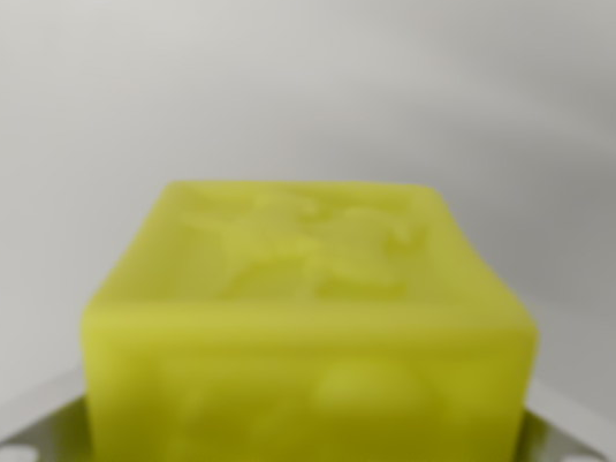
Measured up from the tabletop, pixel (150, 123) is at 0.0 cm.
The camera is 31.4 cm above the tabletop.
